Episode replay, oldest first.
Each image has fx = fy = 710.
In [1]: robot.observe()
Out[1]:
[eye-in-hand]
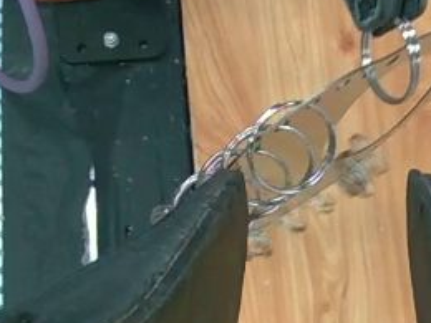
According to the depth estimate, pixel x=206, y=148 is four hundred eighty-two millimetres from the camera.
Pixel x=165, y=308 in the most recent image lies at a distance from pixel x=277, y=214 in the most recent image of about three hundred eighty-eight millimetres.
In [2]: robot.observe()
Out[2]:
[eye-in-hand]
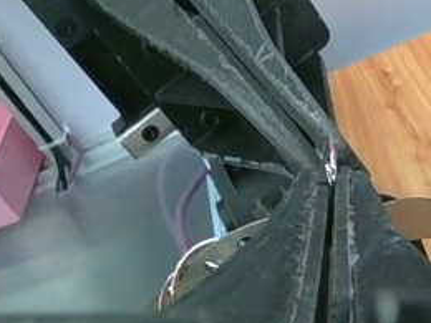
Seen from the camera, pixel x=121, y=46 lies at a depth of two hundred thirteen millimetres.
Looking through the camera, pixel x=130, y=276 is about seven hundred thirteen millimetres away.
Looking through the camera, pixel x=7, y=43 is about seven hundred eighty-eight millimetres away.
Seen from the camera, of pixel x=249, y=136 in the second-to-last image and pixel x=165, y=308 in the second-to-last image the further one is pixel x=249, y=136 in the second-to-last image.
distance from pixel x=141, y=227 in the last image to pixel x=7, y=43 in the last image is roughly two hundred forty-three millimetres
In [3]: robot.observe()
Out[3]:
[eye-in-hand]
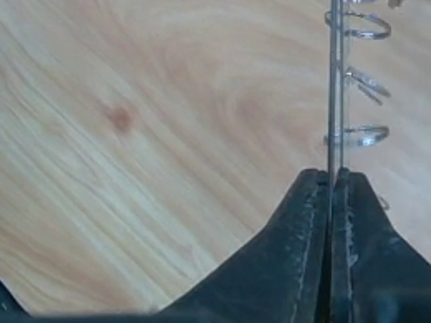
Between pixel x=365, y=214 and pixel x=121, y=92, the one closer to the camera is pixel x=365, y=214.
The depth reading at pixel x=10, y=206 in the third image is four hundred thirty-one millimetres.
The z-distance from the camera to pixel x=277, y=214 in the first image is four hundred sixty-eight millimetres.
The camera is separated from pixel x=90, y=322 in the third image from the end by seventy-eight millimetres.
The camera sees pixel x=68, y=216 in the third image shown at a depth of four hundred ten millimetres.
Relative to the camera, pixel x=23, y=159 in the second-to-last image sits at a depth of eight hundred sixty-three millimetres.
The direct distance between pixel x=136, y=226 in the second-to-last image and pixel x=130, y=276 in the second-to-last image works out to sixty-three millimetres.
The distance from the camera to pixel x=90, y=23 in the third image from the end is four hundred ninety-five millimetres.
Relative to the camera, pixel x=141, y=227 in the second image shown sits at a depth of seven hundred fifty-four millimetres.
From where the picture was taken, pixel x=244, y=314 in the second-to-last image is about seventy-nine millimetres away.
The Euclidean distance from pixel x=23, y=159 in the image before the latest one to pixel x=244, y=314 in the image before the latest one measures eight hundred fourteen millimetres.
